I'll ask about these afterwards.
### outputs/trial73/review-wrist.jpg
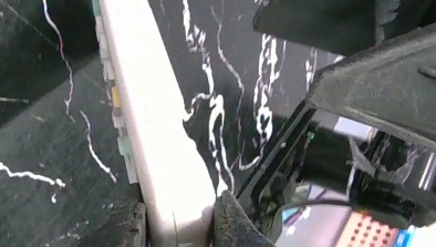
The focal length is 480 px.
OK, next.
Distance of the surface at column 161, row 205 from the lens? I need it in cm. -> 11.9cm
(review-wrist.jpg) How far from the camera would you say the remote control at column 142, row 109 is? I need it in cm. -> 14.0cm
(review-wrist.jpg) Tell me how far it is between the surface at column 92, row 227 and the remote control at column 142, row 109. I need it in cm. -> 14.1cm
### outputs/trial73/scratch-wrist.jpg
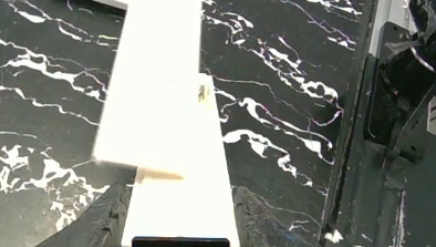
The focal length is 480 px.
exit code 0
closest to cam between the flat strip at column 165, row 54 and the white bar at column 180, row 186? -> The white bar
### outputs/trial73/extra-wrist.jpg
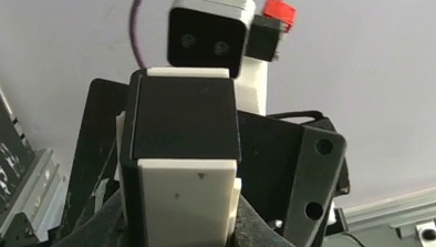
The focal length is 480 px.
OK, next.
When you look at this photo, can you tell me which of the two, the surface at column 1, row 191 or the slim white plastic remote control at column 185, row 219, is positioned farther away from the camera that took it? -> The surface at column 1, row 191
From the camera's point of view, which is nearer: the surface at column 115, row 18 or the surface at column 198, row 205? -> The surface at column 198, row 205
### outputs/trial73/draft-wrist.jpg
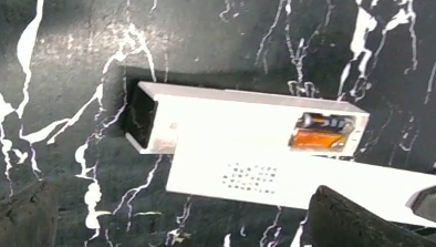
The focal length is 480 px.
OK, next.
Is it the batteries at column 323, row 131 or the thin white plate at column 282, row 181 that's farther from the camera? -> The batteries
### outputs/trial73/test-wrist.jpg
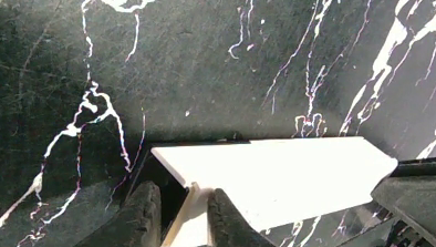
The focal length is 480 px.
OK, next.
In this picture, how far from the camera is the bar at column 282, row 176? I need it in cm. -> 18.0cm
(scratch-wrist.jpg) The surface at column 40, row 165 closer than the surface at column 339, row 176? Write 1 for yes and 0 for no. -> 1
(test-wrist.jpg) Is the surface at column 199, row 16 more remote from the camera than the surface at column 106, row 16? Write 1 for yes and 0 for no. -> 1
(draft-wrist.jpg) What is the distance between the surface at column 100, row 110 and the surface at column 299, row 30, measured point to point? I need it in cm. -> 11.9cm
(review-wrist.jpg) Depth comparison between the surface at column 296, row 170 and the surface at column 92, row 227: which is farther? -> The surface at column 296, row 170
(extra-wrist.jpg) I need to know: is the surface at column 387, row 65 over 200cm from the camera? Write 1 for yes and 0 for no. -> 0
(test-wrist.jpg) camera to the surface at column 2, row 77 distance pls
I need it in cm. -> 10.6cm
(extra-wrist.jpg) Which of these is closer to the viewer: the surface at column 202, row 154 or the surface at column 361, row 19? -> The surface at column 202, row 154
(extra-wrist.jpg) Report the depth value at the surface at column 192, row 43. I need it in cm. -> 25.8cm
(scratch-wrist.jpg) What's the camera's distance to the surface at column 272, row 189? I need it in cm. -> 45.3cm
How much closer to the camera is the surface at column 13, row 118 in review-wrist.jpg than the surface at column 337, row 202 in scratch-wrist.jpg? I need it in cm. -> 27.5cm
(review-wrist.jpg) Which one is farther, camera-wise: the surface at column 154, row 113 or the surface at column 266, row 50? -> The surface at column 266, row 50
